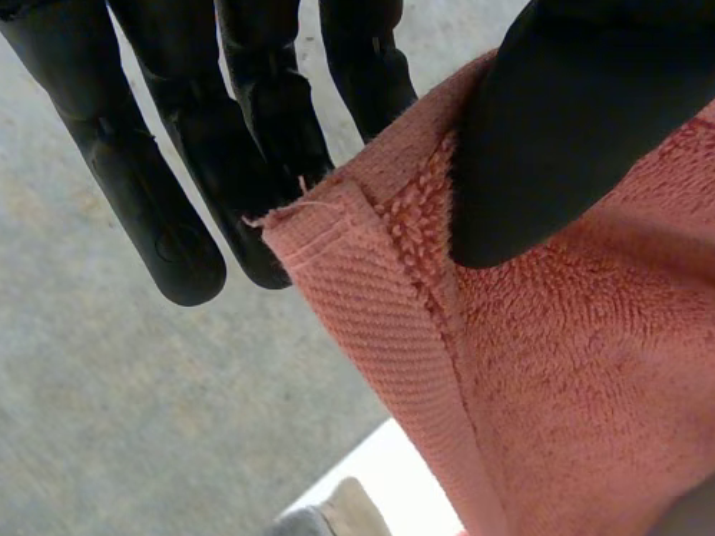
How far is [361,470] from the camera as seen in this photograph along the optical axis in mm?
599

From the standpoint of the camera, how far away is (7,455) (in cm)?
55.9

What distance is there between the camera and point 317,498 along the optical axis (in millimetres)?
610

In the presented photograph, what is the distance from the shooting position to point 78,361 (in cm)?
58.7

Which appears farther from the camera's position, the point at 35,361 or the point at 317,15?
the point at 317,15

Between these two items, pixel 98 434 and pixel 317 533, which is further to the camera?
pixel 98 434

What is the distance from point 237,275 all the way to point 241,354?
91 millimetres

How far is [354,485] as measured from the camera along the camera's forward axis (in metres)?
0.555

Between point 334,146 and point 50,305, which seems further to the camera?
point 334,146

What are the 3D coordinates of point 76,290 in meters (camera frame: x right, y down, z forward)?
(-0.302, 0.024, 0.593)

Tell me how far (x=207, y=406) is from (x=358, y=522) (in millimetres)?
238

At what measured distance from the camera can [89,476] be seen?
58.0 cm

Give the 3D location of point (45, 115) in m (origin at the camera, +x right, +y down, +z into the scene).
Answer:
(-0.337, -0.165, 0.600)

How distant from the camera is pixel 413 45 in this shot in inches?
29.07

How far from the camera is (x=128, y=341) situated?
1.981 feet

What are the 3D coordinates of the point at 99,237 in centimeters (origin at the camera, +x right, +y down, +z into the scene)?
(-28.1, -3.3, 60.5)

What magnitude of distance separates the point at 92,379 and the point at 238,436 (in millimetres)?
171

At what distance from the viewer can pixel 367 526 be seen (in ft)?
1.495

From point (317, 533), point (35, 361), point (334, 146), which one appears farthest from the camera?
point (334, 146)

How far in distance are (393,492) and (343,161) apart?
38.9 cm

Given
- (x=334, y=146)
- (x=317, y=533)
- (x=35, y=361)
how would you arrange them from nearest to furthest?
(x=317, y=533)
(x=35, y=361)
(x=334, y=146)

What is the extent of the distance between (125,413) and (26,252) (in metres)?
0.200

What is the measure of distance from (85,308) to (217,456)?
0.715 ft
